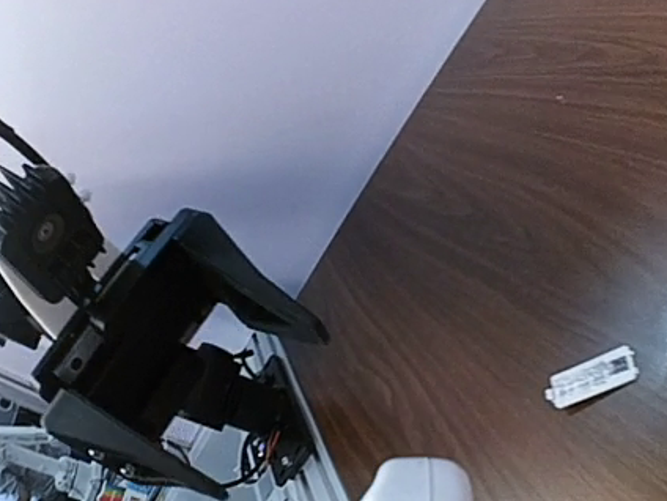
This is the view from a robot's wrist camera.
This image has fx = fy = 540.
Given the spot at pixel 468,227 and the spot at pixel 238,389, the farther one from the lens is the spot at pixel 238,389.
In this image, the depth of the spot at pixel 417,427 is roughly 42.0 centimeters.
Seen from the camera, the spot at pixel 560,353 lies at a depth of 33.2 centimeters.
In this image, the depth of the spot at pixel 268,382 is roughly 66.0 centimeters.
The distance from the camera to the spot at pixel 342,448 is 49.5 centimeters.
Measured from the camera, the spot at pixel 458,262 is 47.5 centimeters away.
